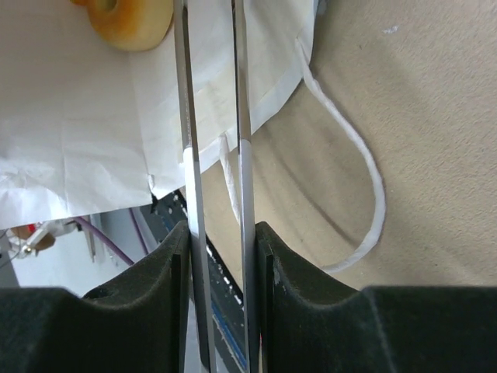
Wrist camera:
**Question:** I want to know the distance between the gripper fingertips and the paper bag near 65,113.
A) 9.5 cm
B) 17.5 cm
C) 5.2 cm
**Answer:** B

